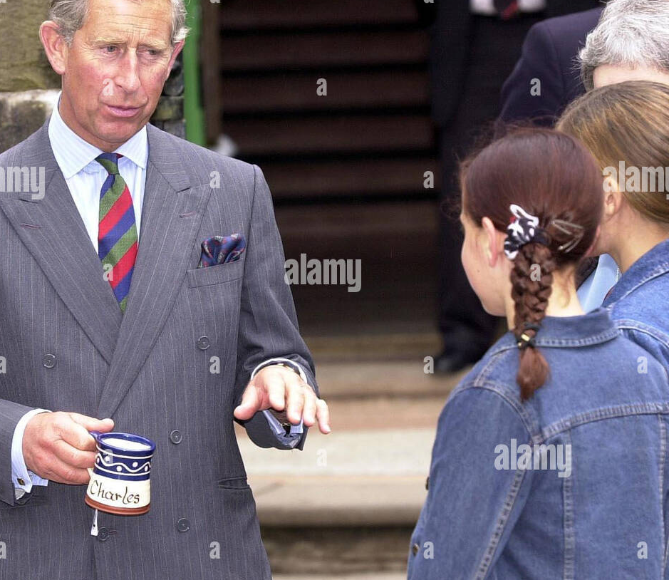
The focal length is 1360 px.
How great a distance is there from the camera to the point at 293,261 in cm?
869

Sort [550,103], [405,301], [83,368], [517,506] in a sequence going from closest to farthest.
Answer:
[517,506], [83,368], [550,103], [405,301]

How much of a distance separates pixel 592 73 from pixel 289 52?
6.44 meters

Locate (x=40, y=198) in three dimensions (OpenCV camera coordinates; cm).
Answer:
(-60, -19, 277)

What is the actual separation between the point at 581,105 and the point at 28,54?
2289mm

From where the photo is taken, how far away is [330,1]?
9.50m

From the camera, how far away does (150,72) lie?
110 inches

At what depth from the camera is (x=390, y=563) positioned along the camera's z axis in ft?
18.9

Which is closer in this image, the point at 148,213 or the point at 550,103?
the point at 148,213

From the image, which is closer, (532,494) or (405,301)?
(532,494)

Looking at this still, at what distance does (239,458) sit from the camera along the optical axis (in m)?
2.88

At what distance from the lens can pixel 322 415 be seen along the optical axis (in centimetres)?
263

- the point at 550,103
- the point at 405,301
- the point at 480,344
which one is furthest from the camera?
the point at 405,301

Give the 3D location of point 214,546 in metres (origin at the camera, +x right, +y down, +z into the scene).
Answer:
(-0.25, 0.52, 2.76)

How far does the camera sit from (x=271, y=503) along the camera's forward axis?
18.9 feet

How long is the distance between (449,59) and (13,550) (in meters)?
4.19

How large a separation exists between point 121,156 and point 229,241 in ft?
0.98

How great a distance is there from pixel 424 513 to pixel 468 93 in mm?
4475

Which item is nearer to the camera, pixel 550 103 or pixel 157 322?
pixel 157 322

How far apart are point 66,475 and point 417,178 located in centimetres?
679

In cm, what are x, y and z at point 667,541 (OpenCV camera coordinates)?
(56, 42, 230)

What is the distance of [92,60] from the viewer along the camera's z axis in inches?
109

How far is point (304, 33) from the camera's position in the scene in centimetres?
958
